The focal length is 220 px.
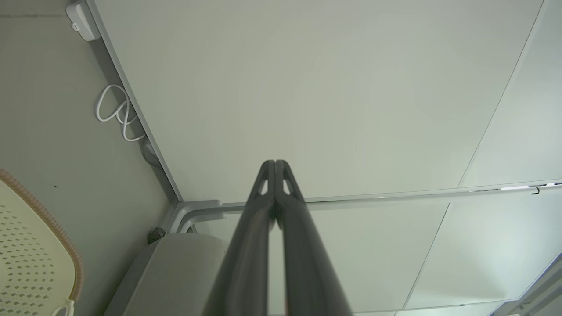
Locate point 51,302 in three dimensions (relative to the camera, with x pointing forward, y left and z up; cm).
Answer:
(33.5, 39.3, -25.9)

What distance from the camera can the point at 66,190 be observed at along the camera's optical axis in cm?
50.3

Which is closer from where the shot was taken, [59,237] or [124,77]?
[59,237]

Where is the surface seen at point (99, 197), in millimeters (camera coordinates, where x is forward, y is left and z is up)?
(599, 521, -135)

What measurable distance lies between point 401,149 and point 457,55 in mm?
331

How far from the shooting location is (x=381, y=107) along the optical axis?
69.3cm

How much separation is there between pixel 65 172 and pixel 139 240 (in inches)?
14.00

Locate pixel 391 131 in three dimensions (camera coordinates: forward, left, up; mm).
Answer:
(740, -383, 66)

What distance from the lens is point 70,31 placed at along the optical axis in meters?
0.54

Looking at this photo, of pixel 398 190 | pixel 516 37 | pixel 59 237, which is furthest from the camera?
pixel 398 190

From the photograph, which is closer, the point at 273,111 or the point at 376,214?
the point at 273,111

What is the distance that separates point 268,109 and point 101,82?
51.4 cm

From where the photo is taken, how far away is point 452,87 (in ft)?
2.14

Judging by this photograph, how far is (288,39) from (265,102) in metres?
0.19

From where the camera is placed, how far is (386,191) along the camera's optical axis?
2.930 ft

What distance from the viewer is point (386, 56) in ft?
2.00

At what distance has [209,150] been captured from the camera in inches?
30.78

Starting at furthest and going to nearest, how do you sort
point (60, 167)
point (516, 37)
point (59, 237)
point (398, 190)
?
point (398, 190) > point (516, 37) > point (60, 167) > point (59, 237)

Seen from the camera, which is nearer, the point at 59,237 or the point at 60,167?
the point at 59,237

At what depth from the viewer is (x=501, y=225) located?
0.94 metres

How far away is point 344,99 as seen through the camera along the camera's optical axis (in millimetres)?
679

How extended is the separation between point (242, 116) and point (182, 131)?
0.22m

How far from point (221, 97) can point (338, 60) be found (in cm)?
36.8
